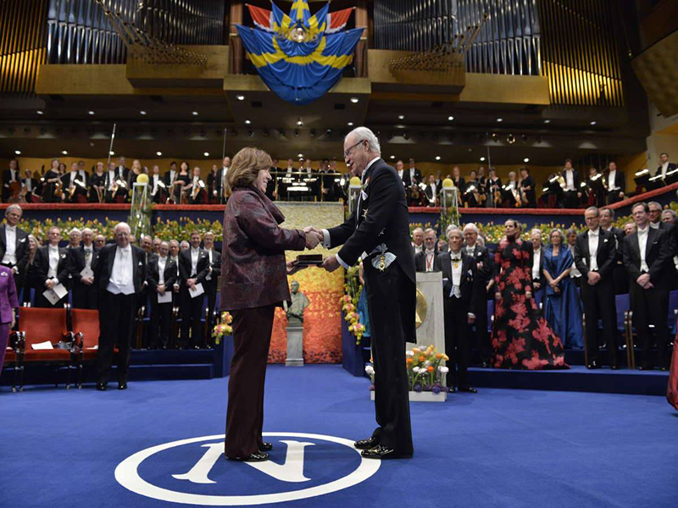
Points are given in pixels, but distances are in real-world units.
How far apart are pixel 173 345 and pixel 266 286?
15.4 feet

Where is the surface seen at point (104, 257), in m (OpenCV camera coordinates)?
(-2.51, 0.04, 5.43)

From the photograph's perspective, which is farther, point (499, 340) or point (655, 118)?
point (655, 118)

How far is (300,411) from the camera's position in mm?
3840

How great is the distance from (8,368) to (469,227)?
5285 millimetres

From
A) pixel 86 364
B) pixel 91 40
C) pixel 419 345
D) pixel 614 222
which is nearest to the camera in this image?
pixel 419 345

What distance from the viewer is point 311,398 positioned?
14.8 feet

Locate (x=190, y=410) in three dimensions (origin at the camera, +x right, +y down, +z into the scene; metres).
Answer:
(-1.13, 1.19, 3.87)

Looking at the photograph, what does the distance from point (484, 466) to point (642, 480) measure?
0.61 m

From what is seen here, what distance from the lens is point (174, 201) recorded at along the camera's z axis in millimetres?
11727

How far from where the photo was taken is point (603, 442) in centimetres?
274

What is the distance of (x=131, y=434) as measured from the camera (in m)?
2.97

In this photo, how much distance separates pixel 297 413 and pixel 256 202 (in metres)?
1.86

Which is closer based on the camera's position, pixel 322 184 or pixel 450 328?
pixel 450 328

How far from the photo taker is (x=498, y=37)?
49.3ft

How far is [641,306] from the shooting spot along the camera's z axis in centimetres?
542

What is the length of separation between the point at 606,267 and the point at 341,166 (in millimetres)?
13458

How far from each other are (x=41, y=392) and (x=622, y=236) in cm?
655

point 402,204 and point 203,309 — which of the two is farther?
point 203,309

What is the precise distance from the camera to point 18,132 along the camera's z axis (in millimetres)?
15281

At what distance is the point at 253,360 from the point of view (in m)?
2.47

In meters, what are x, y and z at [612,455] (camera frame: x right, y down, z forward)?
(1.32, 0.97, 2.45)

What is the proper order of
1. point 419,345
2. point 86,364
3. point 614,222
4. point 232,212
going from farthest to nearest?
point 614,222 → point 86,364 → point 419,345 → point 232,212
